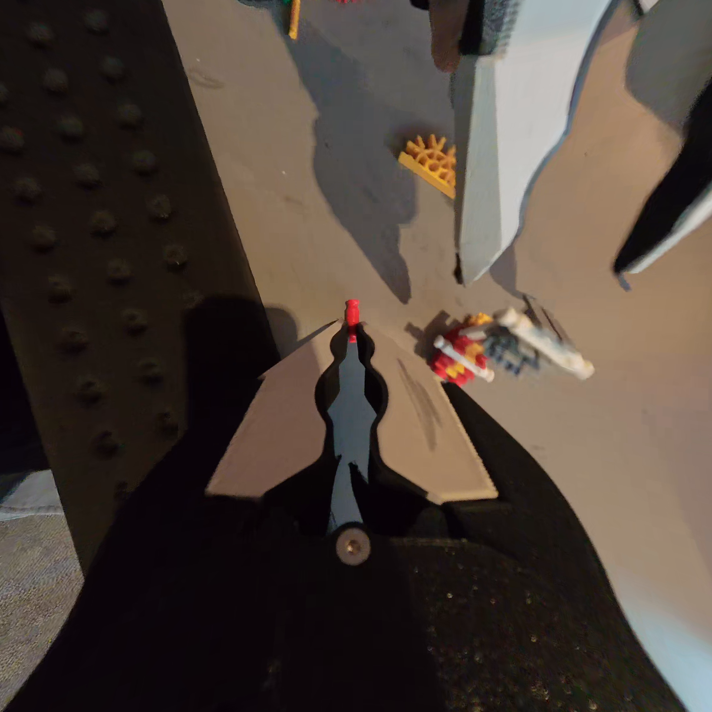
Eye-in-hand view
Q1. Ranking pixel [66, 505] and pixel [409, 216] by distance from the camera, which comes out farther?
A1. Pixel [409, 216].

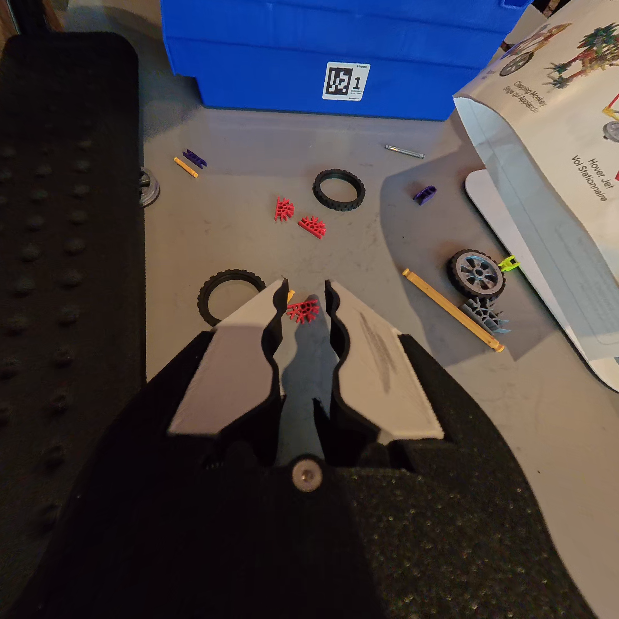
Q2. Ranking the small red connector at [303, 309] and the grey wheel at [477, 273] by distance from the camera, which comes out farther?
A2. The grey wheel.

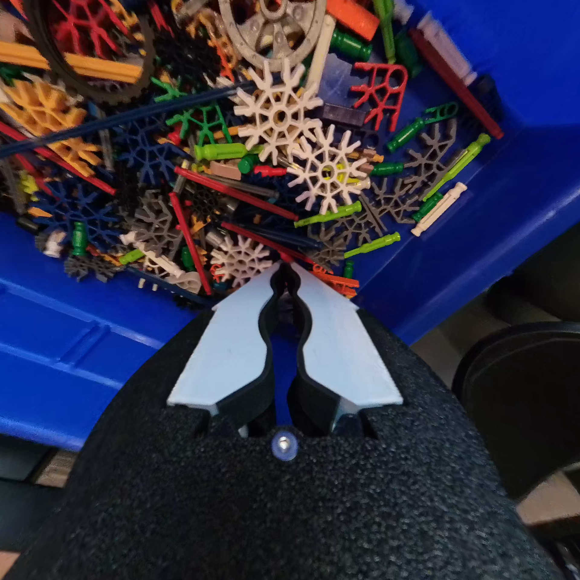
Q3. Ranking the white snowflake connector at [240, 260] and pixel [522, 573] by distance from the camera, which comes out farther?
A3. The white snowflake connector at [240, 260].

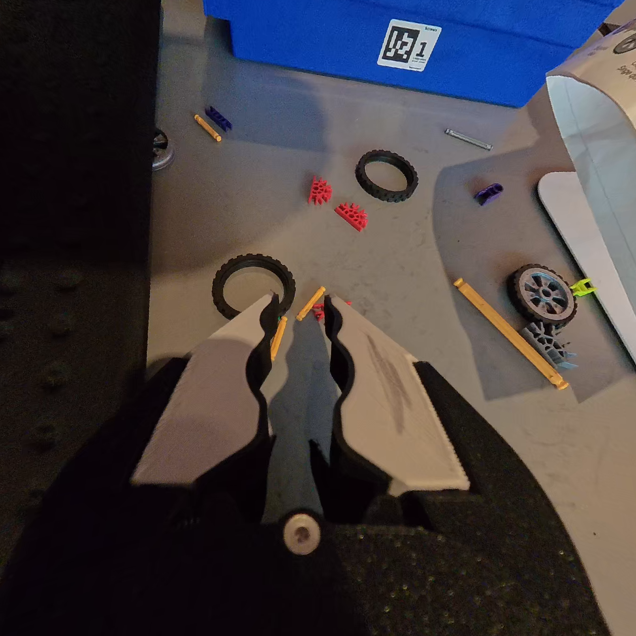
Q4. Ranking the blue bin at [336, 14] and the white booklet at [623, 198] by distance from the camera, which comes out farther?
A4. The blue bin.

